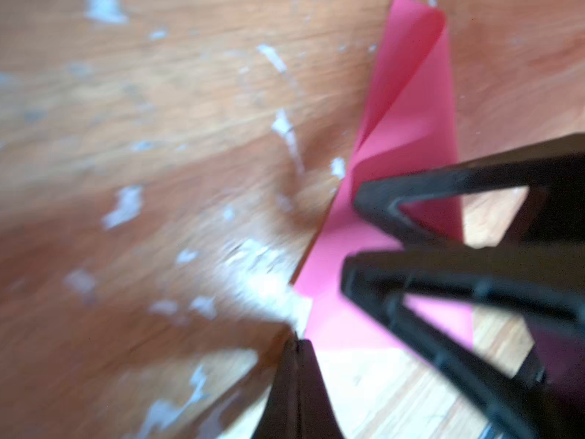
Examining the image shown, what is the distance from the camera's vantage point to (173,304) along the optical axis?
0.07 m

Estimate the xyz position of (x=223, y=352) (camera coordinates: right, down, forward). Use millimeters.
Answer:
(-23, 42, 83)

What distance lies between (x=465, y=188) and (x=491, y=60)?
12.0cm

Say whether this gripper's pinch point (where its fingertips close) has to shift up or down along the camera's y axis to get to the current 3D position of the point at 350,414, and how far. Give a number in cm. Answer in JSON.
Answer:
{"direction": "down", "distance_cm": 4.0}

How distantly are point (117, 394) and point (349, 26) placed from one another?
13.6 centimetres

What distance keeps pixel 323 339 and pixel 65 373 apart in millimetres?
83

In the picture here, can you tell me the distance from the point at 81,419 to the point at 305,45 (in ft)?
0.40

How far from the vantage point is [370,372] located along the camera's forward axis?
0.410 feet

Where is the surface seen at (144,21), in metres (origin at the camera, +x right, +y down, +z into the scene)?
(-0.037, -0.047, 0.061)

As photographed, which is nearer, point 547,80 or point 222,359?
point 222,359

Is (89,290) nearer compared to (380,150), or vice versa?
(89,290)

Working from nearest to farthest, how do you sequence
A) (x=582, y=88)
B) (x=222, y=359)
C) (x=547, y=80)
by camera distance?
(x=222, y=359) → (x=547, y=80) → (x=582, y=88)

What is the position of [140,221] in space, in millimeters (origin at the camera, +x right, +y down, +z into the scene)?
(-41, 0, 66)

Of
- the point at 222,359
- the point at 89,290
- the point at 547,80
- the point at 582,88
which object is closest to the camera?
the point at 89,290

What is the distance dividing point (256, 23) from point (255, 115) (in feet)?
0.09

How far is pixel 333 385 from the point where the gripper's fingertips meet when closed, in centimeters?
3.3

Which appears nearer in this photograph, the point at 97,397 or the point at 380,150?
the point at 97,397

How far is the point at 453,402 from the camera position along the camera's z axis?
0.589 feet

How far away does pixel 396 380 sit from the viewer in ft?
0.45

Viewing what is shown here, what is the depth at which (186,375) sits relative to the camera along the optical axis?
78 mm

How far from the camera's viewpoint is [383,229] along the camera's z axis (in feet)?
0.35

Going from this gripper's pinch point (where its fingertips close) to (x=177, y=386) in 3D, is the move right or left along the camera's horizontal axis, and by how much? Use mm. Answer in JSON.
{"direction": "left", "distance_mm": 37}

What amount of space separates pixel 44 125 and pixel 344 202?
0.09 m

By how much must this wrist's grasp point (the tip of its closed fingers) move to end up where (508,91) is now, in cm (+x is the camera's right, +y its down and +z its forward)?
(14.8, -13.1, 6.9)

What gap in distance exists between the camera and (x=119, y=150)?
0.203 ft

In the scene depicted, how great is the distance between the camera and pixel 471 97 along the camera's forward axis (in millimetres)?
143

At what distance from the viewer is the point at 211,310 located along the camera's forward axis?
0.08 m
